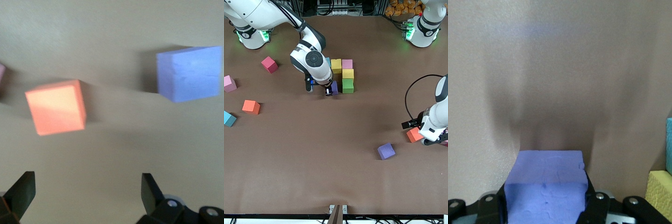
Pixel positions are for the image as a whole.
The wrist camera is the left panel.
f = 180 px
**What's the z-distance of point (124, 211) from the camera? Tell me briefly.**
The estimated depth of point (124, 211) from the camera is 36.5 centimetres.

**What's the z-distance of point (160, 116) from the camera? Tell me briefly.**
The estimated depth of point (160, 116) from the camera is 30.9 centimetres.

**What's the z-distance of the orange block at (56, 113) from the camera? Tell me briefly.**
The estimated depth of the orange block at (56, 113) from the camera is 23.2 centimetres.

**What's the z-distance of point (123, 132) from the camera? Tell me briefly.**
The estimated depth of point (123, 132) from the camera is 31.2 centimetres.

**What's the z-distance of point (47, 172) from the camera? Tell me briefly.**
The estimated depth of point (47, 172) from the camera is 32.3 centimetres.

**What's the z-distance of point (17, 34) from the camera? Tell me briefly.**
The estimated depth of point (17, 34) from the camera is 25.2 centimetres.

